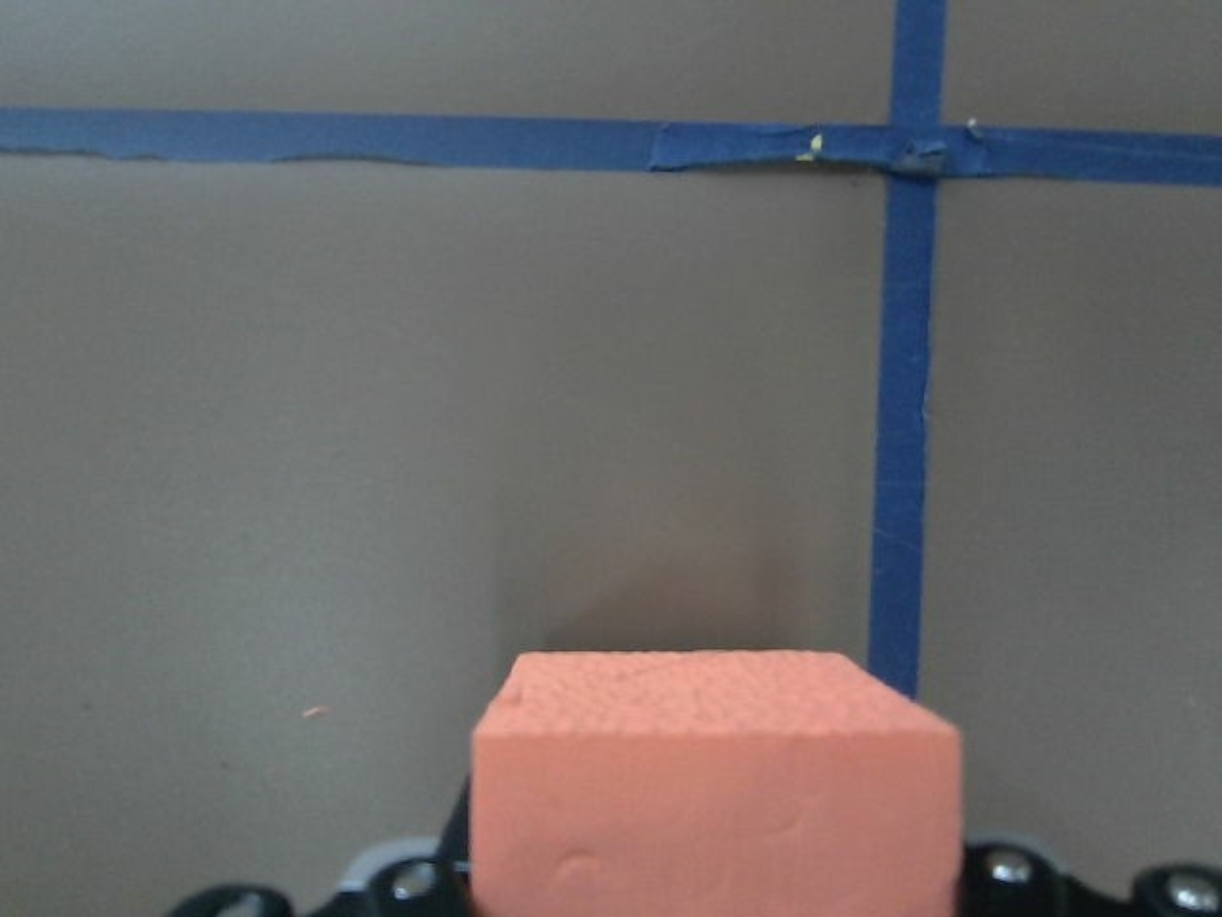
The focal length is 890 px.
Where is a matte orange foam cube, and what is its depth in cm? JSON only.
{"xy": [652, 784], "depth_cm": 11.6}
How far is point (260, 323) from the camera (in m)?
0.171
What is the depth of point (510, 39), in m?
0.170
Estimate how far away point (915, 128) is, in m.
0.169
